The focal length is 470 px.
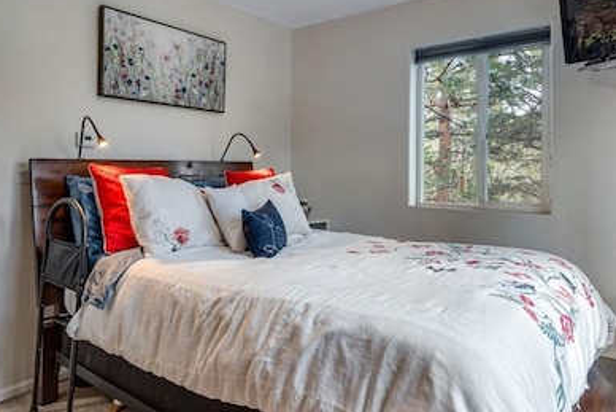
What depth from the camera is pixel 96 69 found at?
107 inches

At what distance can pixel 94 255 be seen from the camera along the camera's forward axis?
221cm

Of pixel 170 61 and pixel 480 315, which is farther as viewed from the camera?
pixel 170 61

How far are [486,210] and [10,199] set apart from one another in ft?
10.1

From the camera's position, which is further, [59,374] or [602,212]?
[602,212]

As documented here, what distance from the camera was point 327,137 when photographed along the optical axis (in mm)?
4174

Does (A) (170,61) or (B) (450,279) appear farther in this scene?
(A) (170,61)

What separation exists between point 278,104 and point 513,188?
81.0 inches

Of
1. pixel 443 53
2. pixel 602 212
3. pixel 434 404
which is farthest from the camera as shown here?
pixel 443 53

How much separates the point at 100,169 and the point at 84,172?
0.88 feet

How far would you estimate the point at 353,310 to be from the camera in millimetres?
1469

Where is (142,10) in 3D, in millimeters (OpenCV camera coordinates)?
(-1131, -1329, 2963)

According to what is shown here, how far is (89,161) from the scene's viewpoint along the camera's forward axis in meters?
2.65

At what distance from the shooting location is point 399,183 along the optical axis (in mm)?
3794

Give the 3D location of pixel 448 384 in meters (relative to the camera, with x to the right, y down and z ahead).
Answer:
(0.33, 0.42, 1.22)

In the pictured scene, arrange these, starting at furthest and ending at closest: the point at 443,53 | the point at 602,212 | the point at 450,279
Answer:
the point at 443,53, the point at 602,212, the point at 450,279

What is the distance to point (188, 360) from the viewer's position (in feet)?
5.64

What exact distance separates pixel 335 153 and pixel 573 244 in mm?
1853

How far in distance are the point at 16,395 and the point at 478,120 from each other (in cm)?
348

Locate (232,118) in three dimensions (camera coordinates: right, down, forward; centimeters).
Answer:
(-64, -73, 379)

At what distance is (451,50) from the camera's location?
3.58 meters

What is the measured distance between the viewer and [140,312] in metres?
1.91

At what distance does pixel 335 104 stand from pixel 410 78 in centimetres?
69
